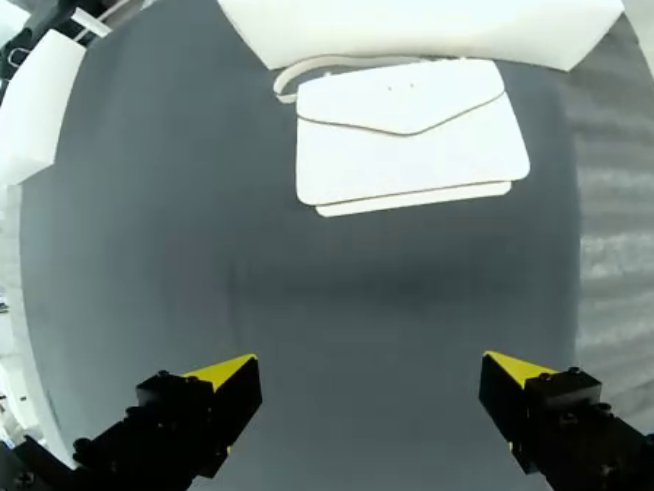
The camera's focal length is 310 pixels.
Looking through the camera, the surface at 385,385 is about 295 mm away.
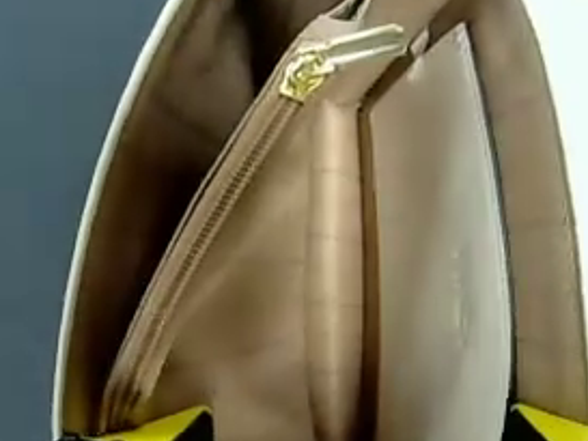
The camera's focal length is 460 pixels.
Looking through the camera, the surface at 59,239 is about 170 mm away.
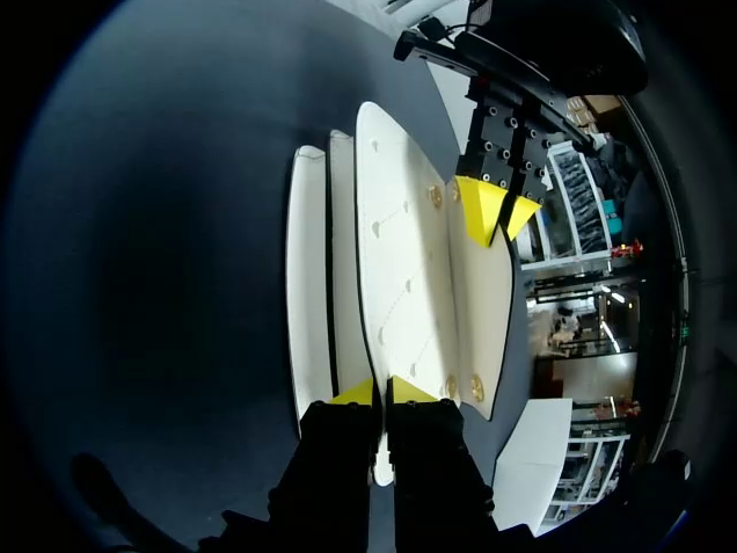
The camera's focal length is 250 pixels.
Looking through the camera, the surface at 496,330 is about 122 mm away.
